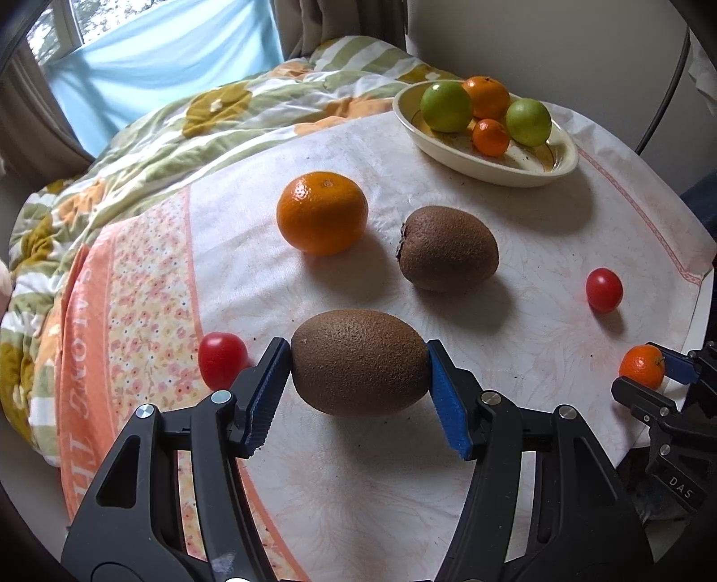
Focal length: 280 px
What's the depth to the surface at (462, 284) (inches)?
5.7in
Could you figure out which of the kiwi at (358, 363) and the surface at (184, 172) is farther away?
the surface at (184, 172)
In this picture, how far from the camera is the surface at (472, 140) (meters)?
0.237m
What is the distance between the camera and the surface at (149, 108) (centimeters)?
86.0cm
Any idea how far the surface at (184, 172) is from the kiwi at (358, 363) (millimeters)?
697mm
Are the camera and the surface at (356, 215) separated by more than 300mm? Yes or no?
no
